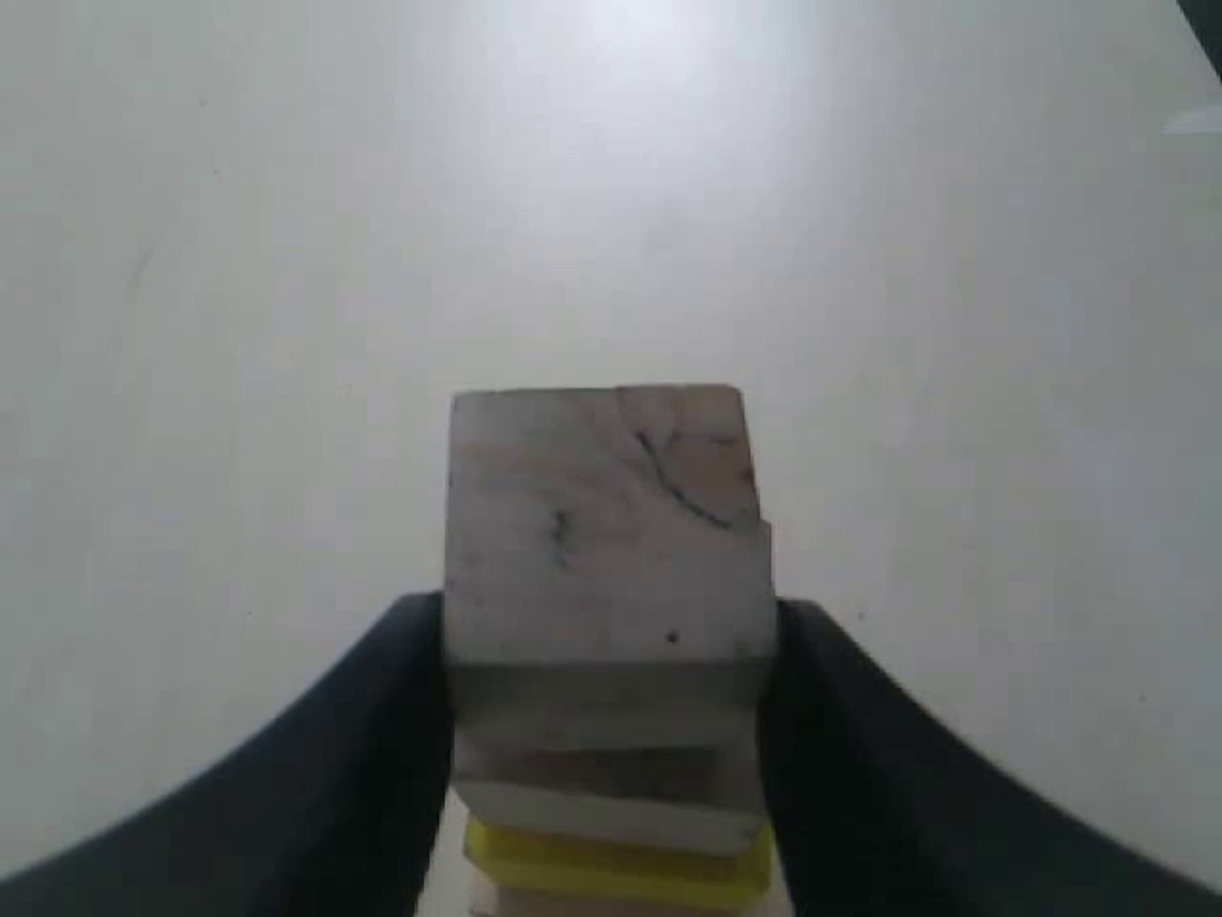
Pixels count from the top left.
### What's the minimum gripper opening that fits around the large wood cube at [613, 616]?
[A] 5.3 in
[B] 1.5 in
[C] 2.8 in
B

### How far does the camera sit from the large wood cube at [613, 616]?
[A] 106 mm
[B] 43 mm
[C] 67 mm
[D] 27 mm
A

